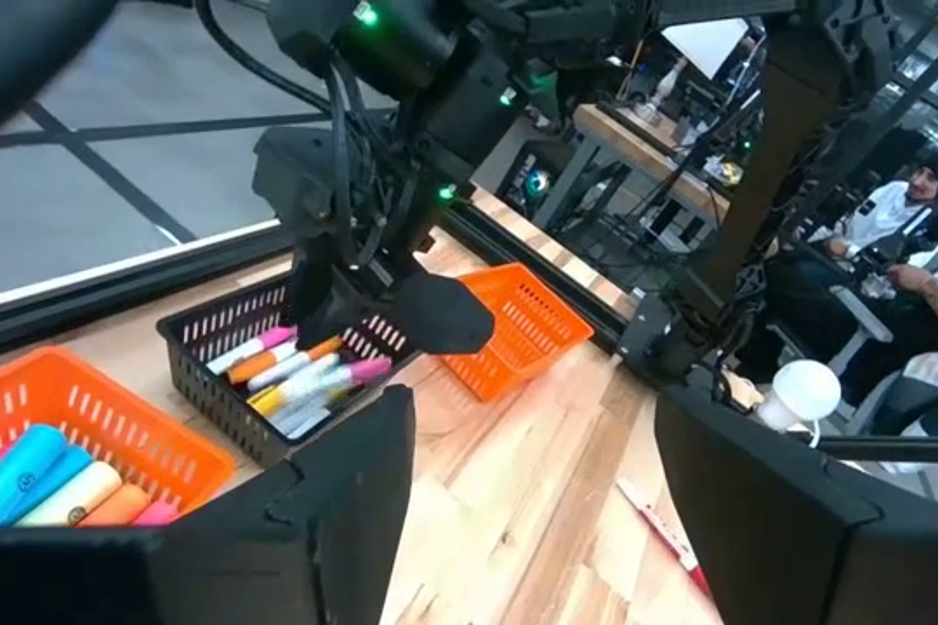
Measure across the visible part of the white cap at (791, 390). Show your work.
Actual size ≈ 5.4 cm
Edge pixels: (776, 375), (819, 417)
Apparent size = √((819 - 776)² + (417 - 375)²) = 60 px
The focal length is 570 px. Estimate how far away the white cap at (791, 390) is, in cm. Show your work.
Depth = focal length · actual size / apparent size = 570 · 5.4 / 60 = 51.3 cm
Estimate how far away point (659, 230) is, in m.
3.13
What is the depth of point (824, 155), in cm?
44.0
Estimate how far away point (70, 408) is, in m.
0.28
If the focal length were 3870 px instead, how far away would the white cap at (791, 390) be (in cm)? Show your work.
Depth = focal length · actual size / apparent size = 3870 · 5.4 / 60 = 348.3 cm
